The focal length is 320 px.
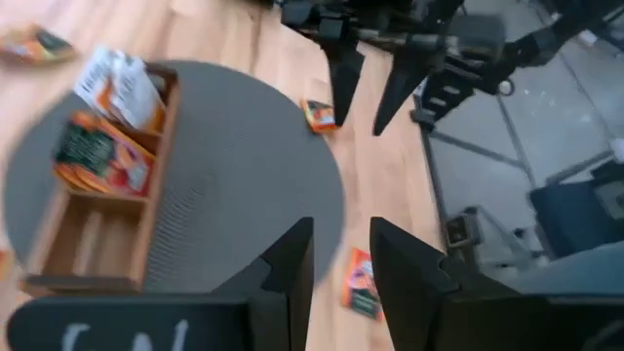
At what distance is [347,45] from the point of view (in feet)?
0.895

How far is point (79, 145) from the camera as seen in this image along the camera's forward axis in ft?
0.910

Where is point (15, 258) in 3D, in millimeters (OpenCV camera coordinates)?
(-264, 71, 276)

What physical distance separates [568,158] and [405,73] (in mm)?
3041

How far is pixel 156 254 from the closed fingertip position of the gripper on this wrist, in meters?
0.278

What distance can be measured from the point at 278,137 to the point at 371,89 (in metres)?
0.250

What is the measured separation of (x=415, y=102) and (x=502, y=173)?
173.2cm

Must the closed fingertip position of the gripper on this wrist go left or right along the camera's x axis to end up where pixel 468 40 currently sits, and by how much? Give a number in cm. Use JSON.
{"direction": "right", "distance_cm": 9.2}

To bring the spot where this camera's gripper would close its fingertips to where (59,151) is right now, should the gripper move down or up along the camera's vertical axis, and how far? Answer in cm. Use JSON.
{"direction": "up", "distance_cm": 4.1}

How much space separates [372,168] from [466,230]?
0.545 feet

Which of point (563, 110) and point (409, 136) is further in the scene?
point (563, 110)

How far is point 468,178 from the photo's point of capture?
1.861 metres

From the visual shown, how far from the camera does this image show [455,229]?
47.4 cm

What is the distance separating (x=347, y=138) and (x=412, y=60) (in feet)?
0.913

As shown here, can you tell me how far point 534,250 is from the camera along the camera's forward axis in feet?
4.811

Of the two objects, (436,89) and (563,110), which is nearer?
(436,89)

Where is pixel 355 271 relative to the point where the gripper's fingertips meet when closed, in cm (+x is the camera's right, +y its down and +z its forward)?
(4.2, 10.0, 29.4)

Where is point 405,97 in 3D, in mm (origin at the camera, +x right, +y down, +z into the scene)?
(77, -69, 266)

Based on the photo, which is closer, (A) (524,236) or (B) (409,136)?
(B) (409,136)

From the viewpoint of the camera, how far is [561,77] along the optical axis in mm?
3412

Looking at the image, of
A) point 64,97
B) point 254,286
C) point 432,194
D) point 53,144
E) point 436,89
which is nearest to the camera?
point 254,286

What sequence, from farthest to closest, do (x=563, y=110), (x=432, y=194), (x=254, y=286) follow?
(x=563, y=110), (x=432, y=194), (x=254, y=286)

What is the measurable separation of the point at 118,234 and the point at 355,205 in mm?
294

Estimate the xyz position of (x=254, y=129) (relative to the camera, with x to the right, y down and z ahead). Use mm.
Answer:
(-84, -70, 448)

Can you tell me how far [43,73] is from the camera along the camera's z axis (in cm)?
36.3

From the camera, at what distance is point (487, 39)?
0.663ft

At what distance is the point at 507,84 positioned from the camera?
0.788 m
